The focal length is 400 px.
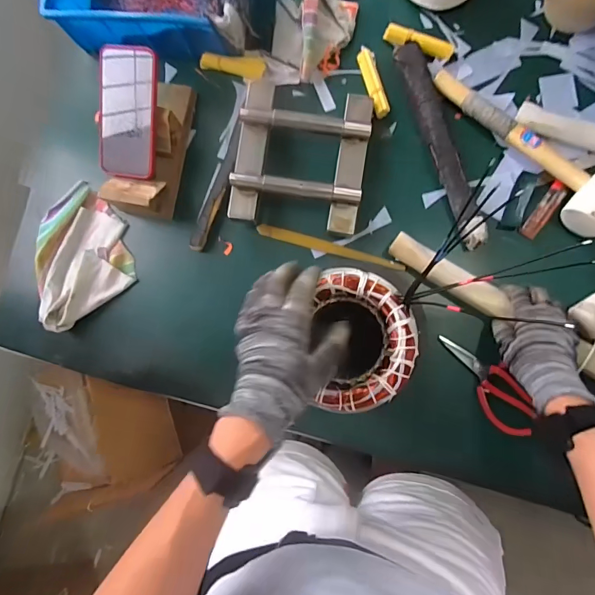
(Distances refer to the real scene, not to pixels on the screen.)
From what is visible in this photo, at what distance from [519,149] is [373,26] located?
0.278 meters

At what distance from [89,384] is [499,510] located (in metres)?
1.300

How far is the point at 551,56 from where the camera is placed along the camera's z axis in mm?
551

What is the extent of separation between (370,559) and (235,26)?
64.6 centimetres

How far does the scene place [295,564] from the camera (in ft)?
1.139

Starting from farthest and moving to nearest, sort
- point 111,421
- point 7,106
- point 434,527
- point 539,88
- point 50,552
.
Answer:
point 7,106
point 50,552
point 111,421
point 539,88
point 434,527

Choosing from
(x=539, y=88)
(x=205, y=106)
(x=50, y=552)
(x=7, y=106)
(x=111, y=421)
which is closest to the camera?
(x=539, y=88)

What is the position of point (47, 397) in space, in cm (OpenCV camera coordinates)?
(-65.8, 26.3, 106.3)

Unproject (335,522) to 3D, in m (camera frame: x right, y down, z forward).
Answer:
(0.039, 0.236, 0.424)

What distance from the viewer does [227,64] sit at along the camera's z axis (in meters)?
0.611

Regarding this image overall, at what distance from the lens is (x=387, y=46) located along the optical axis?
58.2 centimetres

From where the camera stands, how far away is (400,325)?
38.9 centimetres

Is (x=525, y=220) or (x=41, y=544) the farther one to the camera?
(x=41, y=544)

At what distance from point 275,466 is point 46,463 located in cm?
116.5

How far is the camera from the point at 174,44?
61.7 centimetres

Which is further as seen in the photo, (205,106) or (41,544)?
(41,544)

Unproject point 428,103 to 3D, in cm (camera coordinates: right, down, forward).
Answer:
(17.8, -26.3, 54.8)

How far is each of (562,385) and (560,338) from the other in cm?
6.5

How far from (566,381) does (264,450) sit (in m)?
0.314

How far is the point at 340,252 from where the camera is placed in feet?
1.892

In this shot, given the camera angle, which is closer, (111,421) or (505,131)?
(505,131)

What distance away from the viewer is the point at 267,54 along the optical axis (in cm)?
59.9

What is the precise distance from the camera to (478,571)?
0.434 m
